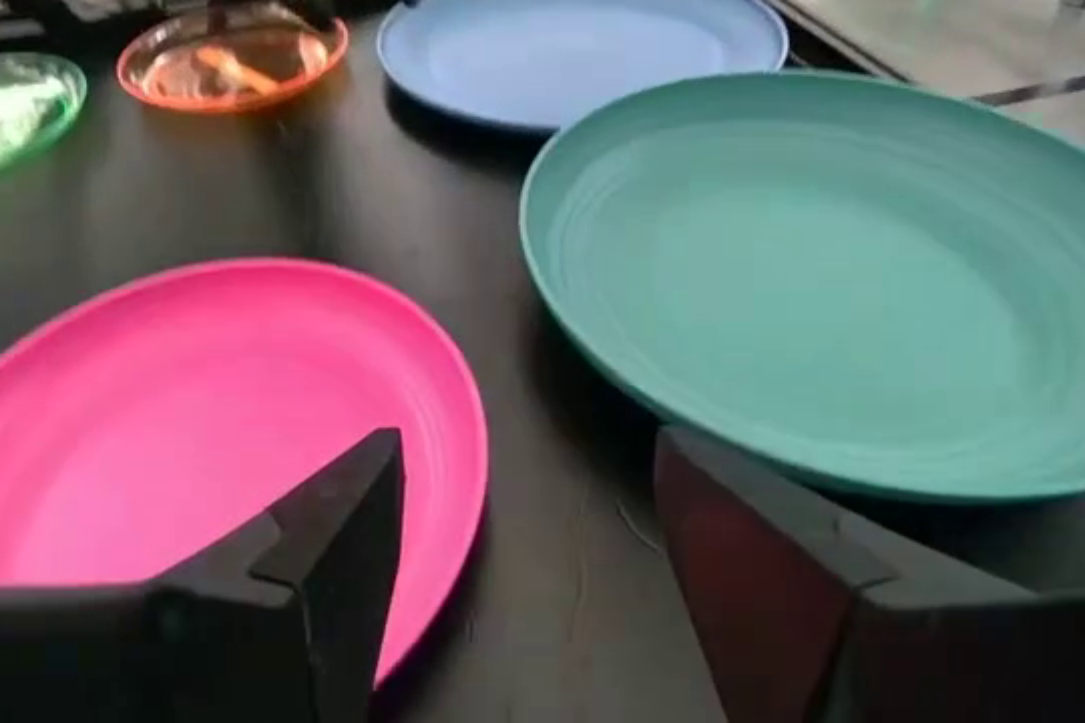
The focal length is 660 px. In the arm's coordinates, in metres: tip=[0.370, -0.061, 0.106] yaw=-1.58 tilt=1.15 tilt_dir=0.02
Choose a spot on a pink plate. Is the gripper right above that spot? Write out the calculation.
Pink plate: pixel (185, 394)
Going straight down, the gripper lands at: (527, 706)
Offset right in the image: about -0.136 m
Offset up in the image: about 0.120 m
Image right, in the arm's axes = (cos(yaw), sin(yaw)) = (cos(-1.58), sin(-1.58)) = (-0.009, -1.000)
Image up, in the arm's axes = (-sin(yaw), cos(yaw)) = (1.000, -0.009)
Move = offset right * image right + offset up * image up = -0.136 * (-0.009, -1.000) + 0.120 * (1.000, -0.009) = (0.121, 0.135) m
Goal = tip + move = (0.370, -0.061) + (0.121, 0.135) = (0.491, 0.074) m
Distance to move = sqrt(0.121^2 + 0.135^2) = 0.181 m
Lined up (within 0.02 m)? 0.181 >= 0.02, so no
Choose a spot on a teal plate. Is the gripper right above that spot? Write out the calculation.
Teal plate: pixel (814, 239)
Going straight down, the gripper lands at: (527, 706)
Offset right in the image: about 0.152 m
Offset up in the image: about 0.207 m
Image right, in the arm's axes = (cos(yaw), sin(yaw)) = (cos(-1.58), sin(-1.58)) = (-0.009, -1.000)
Image up, in the arm's axes = (-sin(yaw), cos(yaw)) = (1.000, -0.009)
Move = offset right * image right + offset up * image up = 0.152 * (-0.009, -1.000) + 0.207 * (1.000, -0.009) = (0.206, -0.154) m
Goal = tip + move = (0.370, -0.061) + (0.206, -0.154) = (0.576, -0.215) m
Distance to move = sqrt(0.206^2 + (-0.154)^2) = 0.257 m
Lined up (within 0.02 m)? 0.257 >= 0.02, so no
